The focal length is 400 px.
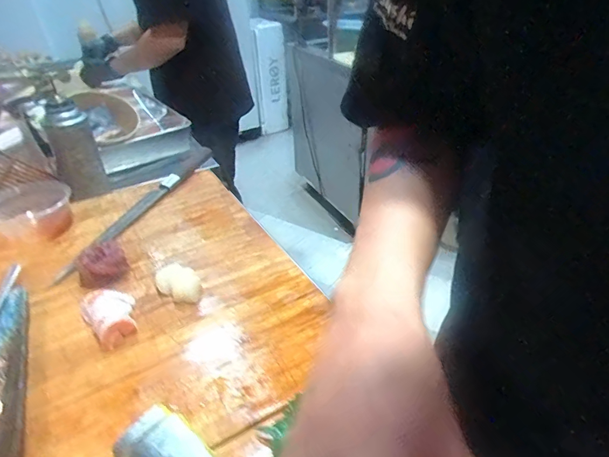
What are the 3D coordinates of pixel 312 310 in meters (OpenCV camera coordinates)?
(0.009, 0.089, 0.435)

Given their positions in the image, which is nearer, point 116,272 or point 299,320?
point 299,320

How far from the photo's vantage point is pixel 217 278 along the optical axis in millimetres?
487

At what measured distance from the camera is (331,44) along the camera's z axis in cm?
167.4

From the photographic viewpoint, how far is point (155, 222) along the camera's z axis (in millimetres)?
593

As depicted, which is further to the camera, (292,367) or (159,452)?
(292,367)

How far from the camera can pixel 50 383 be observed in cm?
36.8

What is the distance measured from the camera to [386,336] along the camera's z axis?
0.641ft

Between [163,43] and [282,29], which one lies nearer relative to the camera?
[163,43]

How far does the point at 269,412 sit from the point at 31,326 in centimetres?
27.9

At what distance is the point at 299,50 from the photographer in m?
1.848

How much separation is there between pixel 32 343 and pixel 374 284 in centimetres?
37.7

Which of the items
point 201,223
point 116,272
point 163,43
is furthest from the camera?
point 163,43

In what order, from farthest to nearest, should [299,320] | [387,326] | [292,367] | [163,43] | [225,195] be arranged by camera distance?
1. [163,43]
2. [225,195]
3. [299,320]
4. [292,367]
5. [387,326]

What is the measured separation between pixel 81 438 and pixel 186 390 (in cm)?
8.6

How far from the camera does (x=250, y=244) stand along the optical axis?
0.542 m

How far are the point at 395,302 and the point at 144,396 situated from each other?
25.9 centimetres

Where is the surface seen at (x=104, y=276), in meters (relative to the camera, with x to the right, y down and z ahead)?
(-0.235, 0.057, 0.472)

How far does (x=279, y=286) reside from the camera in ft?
1.545

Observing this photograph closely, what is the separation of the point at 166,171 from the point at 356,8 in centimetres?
121.3

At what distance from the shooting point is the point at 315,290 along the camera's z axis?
1.514 ft

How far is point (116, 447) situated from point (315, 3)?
2.646m

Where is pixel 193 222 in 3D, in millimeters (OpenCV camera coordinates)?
(-162, -9, 586)
